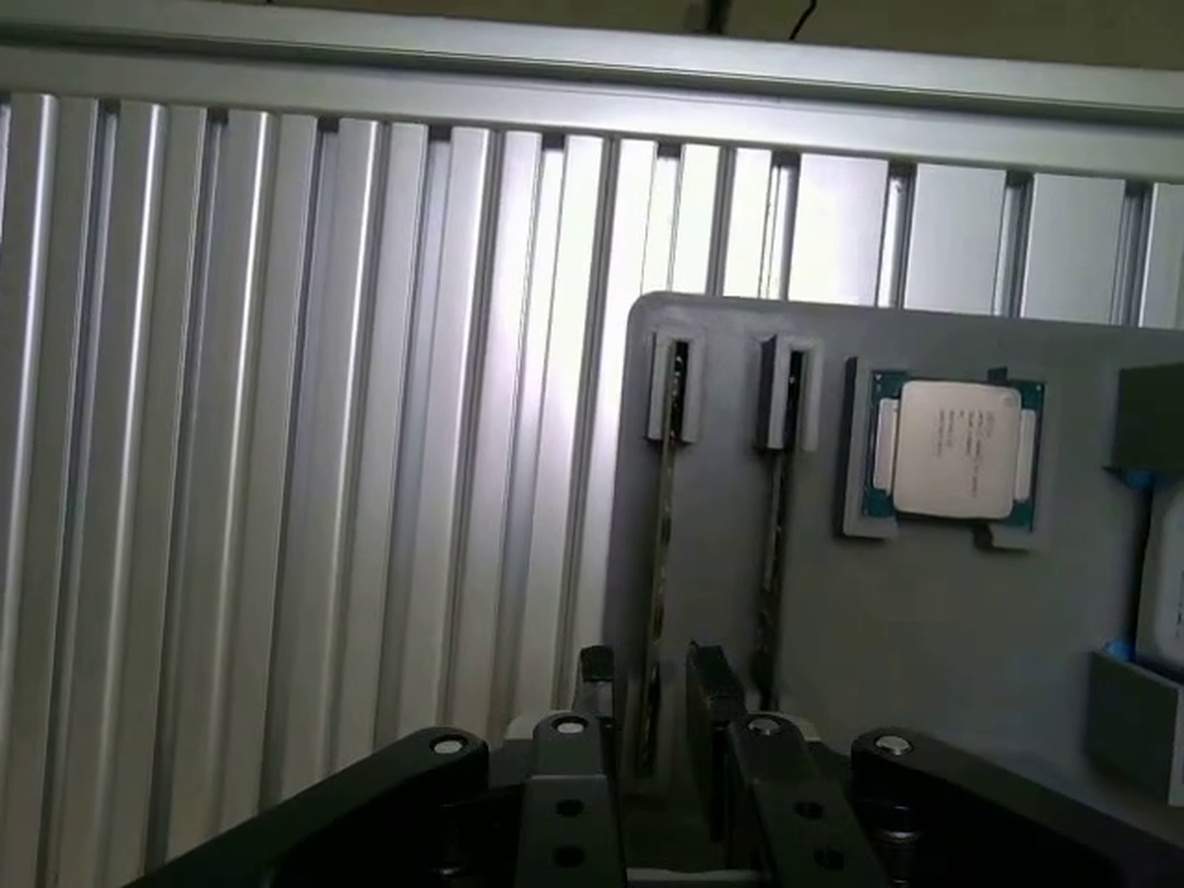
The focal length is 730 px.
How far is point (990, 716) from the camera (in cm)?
23.9
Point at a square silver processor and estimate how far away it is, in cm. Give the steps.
Location: (955, 461)
Edges: (950, 517), (964, 383)
Size in the image = √((964 − 950)² + (517 − 383)²) = 135 px
Actual size ≈ 4.2 cm
Depth = focal length × actual size ÷ size in the image = 730 × 4.2 ÷ 135 = 22.7 cm
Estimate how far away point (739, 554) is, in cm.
24.2
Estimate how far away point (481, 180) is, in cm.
25.4
